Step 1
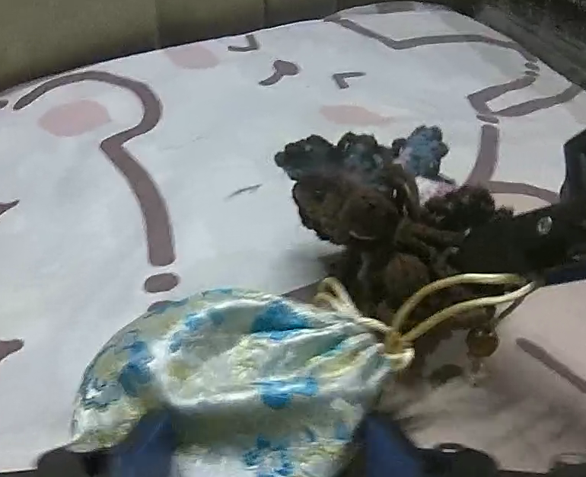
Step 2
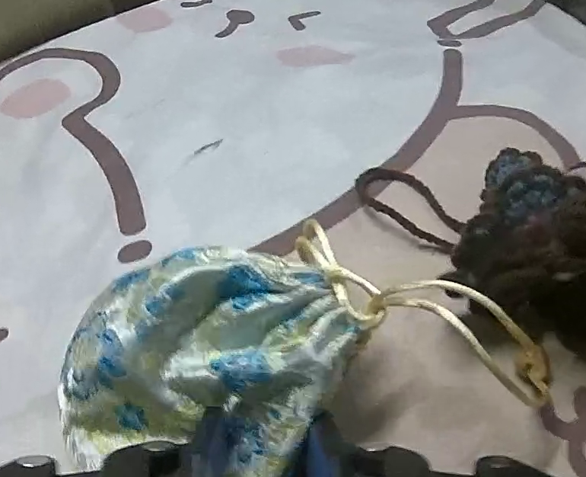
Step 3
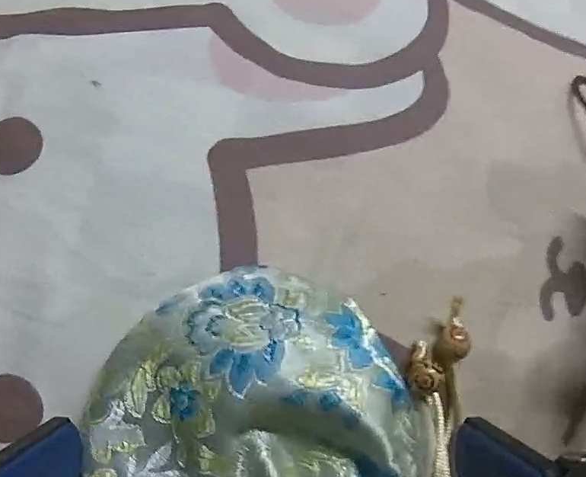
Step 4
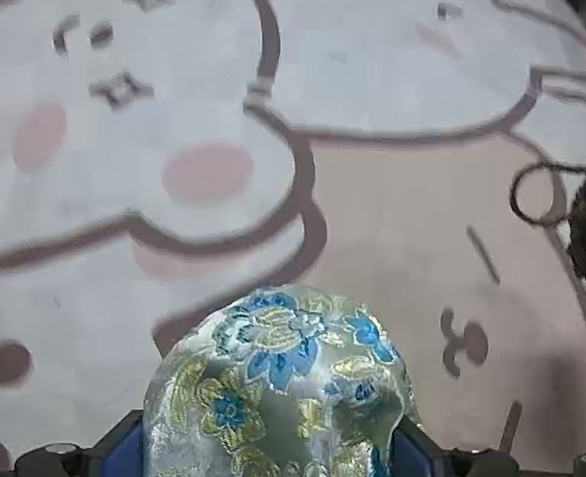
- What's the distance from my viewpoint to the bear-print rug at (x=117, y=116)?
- Around 29.9 centimeters.
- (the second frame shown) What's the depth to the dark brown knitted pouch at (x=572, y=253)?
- About 15.6 centimeters from the camera.
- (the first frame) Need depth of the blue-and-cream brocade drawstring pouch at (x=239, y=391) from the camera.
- 15.0 centimeters from the camera.
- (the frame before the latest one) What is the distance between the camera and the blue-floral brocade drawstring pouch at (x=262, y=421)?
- 13.0 centimeters or so.
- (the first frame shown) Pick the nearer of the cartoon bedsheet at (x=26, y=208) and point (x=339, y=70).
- The cartoon bedsheet at (x=26, y=208), I think.
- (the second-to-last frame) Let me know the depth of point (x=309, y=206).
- Looks like 18.9 centimeters.
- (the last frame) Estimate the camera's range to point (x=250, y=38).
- Approximately 35.9 centimeters.
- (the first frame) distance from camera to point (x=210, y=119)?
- Estimated at 33.4 centimeters.
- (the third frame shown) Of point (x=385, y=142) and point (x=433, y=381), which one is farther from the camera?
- Point (x=385, y=142) is farther.
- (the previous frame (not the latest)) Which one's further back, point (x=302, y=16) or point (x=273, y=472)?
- My answer is point (x=302, y=16).
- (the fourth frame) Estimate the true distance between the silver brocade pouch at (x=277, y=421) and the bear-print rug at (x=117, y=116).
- The distance is about 22.5 centimeters.
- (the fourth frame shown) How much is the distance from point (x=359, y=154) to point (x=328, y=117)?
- My estimate is 3.1 centimeters.
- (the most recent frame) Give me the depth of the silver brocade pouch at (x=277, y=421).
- About 12.5 centimeters from the camera.
